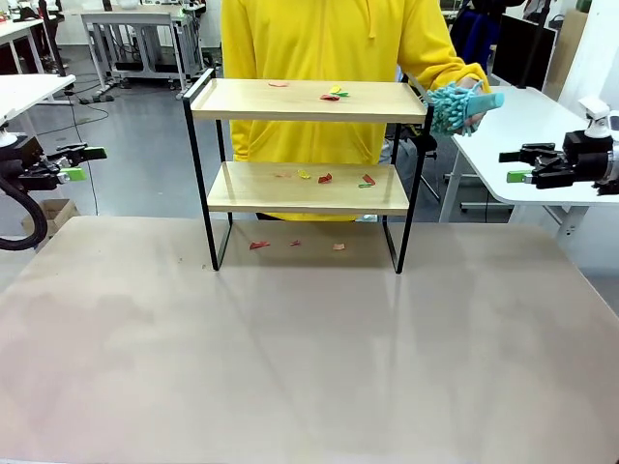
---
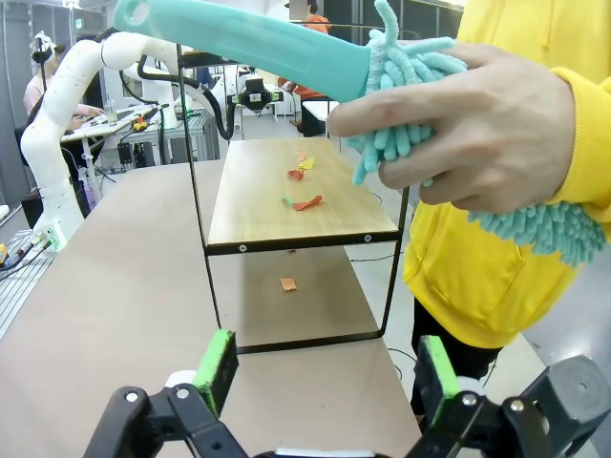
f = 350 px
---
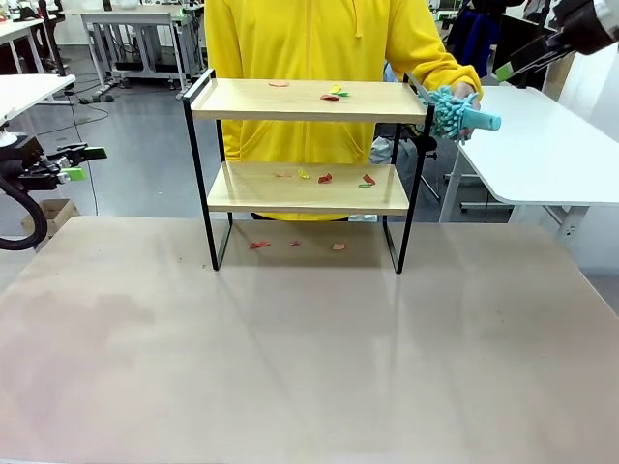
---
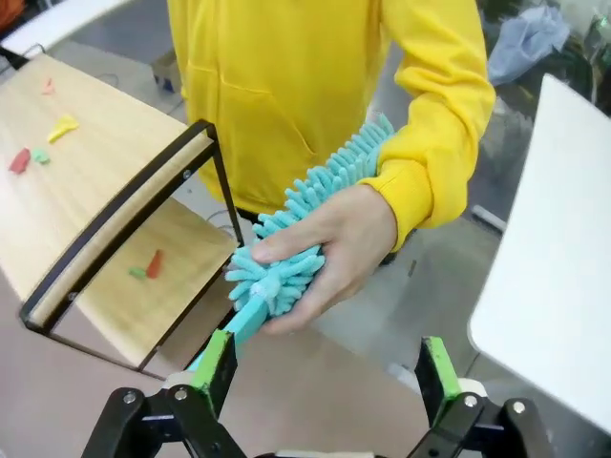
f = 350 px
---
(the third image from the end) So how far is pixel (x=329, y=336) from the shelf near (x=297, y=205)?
From pixel (x=329, y=336) to the shelf near (x=297, y=205) it is 176 millimetres.
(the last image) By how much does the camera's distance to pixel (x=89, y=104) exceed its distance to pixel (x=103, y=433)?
Seen from the camera, pixel (x=89, y=104) lies further off than pixel (x=103, y=433) by about 212 millimetres.
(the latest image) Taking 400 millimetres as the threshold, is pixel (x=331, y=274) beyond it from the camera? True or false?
False.
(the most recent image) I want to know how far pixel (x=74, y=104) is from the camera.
The estimated depth of pixel (x=74, y=104) from the camera is 291 millimetres.
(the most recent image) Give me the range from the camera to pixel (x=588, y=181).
Pixel (x=588, y=181) appears at a camera distance of 750 millimetres.
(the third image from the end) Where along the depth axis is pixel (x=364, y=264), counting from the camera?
From where the picture was taken, pixel (x=364, y=264) is about 2015 millimetres away.
